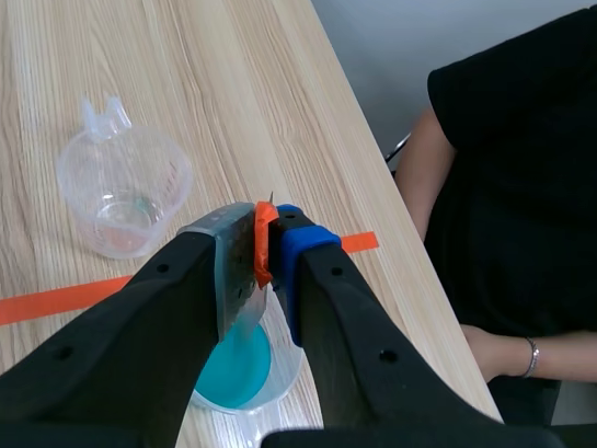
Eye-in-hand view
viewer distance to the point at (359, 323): 7.4 centimetres
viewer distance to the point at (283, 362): 32.9 centimetres
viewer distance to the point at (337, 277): 8.8 centimetres
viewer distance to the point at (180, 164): 34.9 centimetres
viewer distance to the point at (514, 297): 60.9 centimetres
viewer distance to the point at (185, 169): 34.1 centimetres
